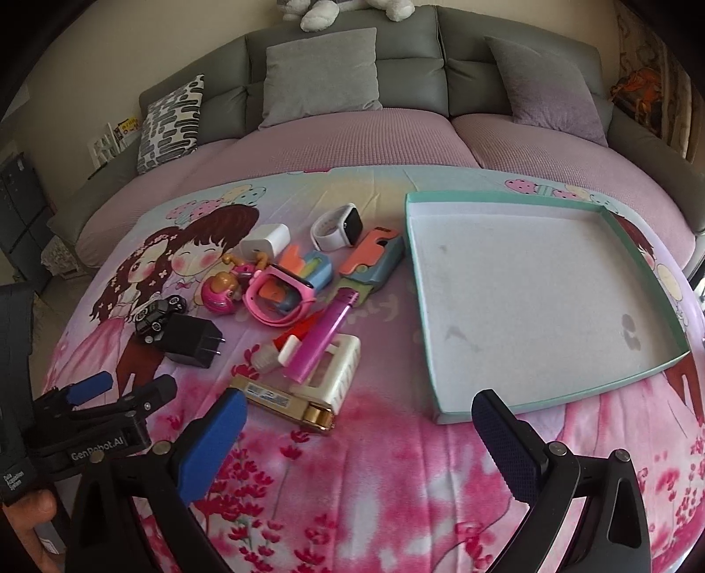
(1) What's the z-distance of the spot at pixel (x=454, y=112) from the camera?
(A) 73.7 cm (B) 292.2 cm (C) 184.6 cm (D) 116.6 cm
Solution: (A)
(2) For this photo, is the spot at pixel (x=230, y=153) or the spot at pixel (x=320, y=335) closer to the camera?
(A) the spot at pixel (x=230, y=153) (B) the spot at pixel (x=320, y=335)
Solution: (B)
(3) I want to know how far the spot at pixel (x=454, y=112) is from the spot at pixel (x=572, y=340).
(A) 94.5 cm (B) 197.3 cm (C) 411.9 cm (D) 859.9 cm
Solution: (A)
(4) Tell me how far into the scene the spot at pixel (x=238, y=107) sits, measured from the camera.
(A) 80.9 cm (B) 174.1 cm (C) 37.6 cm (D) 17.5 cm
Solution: (A)
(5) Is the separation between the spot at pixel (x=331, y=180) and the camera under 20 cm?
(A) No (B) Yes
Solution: (A)
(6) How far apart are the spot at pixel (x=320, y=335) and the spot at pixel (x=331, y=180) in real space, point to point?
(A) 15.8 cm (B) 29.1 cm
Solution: (B)
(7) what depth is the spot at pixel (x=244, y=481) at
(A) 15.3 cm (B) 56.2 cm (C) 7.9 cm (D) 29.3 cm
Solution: (A)
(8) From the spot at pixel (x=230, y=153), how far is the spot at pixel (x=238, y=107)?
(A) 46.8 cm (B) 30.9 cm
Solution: (A)
